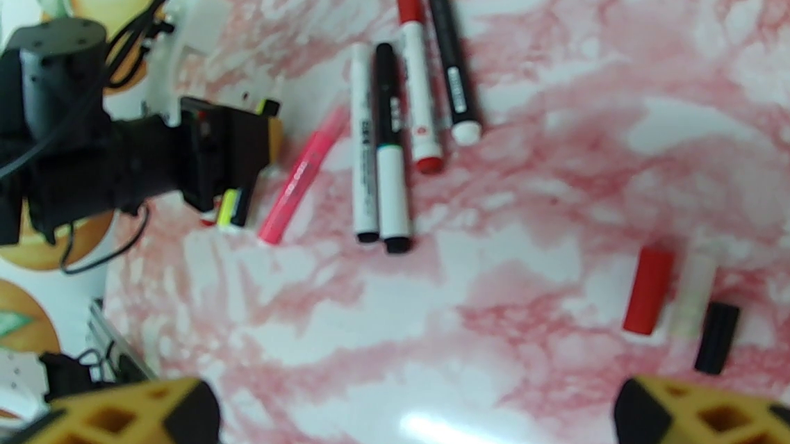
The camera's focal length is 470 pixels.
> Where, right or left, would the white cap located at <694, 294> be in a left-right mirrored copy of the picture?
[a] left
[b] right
a
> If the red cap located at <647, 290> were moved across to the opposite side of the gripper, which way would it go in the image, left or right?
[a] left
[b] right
a
